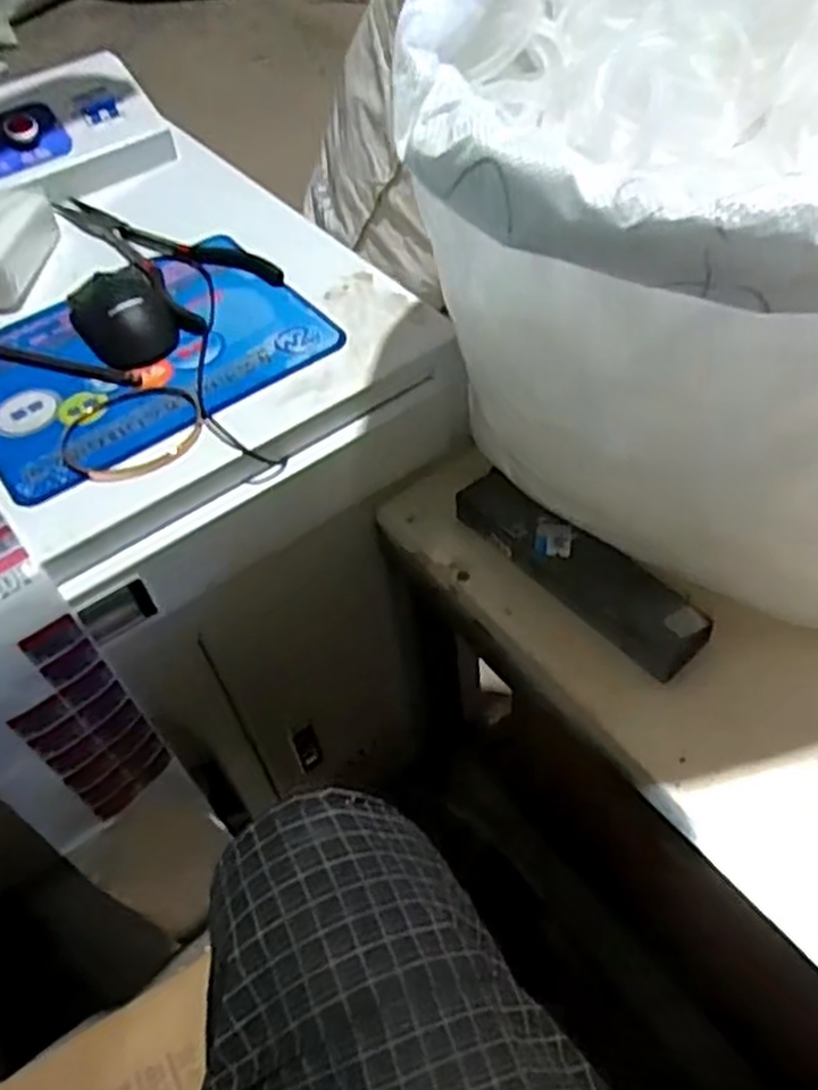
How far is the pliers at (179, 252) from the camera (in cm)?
72.9
